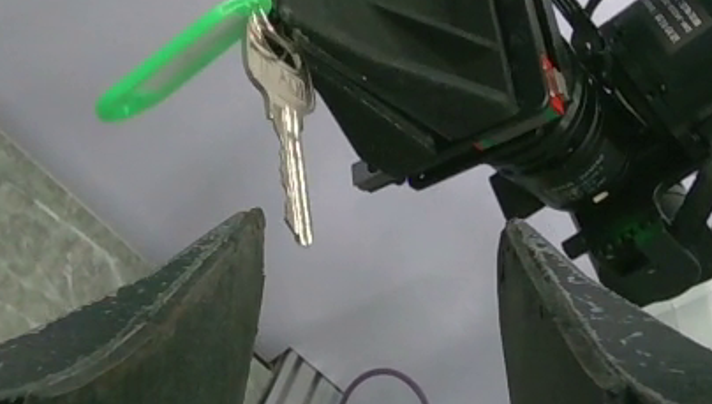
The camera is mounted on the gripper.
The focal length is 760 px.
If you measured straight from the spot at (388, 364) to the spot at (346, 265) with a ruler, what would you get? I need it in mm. roughly 138 millimetres
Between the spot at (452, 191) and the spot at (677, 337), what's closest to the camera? the spot at (677, 337)
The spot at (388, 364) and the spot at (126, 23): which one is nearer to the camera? the spot at (126, 23)
